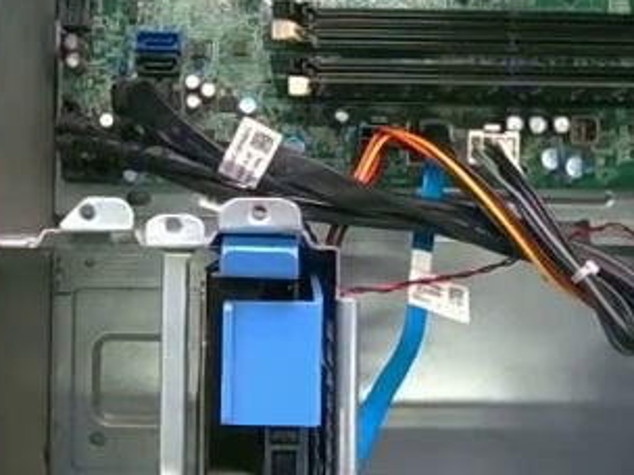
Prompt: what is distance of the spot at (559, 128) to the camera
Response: The depth is 31.0cm.

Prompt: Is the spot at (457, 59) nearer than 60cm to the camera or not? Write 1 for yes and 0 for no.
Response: 1

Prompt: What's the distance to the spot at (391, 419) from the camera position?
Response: Around 33.5cm.

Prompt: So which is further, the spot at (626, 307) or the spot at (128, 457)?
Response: My answer is the spot at (128, 457).

